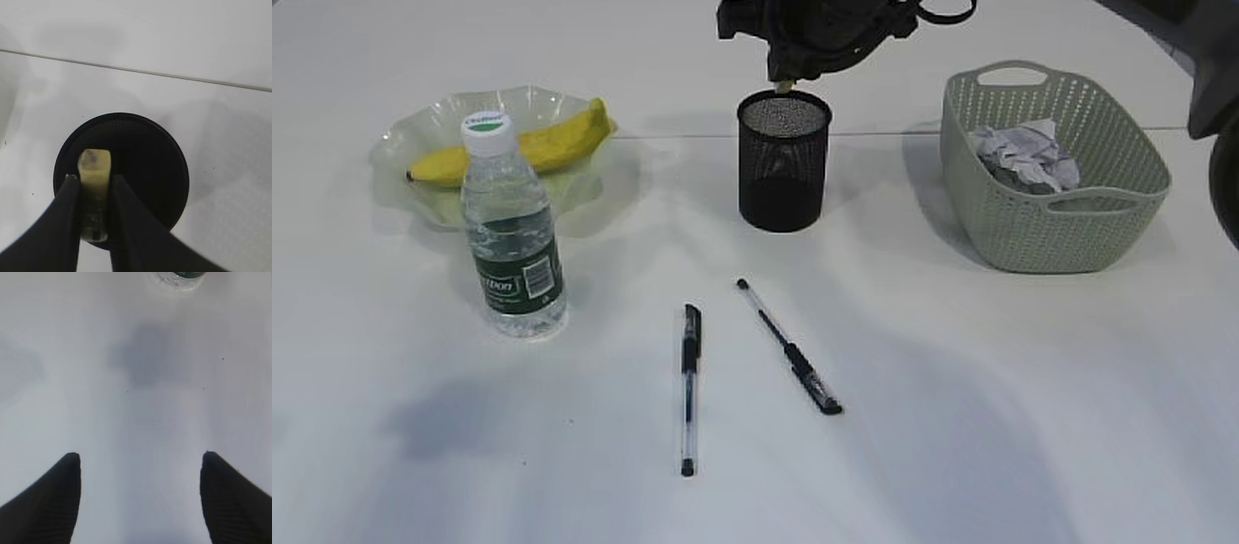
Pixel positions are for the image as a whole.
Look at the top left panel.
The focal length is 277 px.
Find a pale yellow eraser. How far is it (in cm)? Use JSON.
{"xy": [95, 169], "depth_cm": 10.7}
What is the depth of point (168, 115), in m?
0.285
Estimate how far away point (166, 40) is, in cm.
31.3
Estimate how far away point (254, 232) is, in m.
0.241
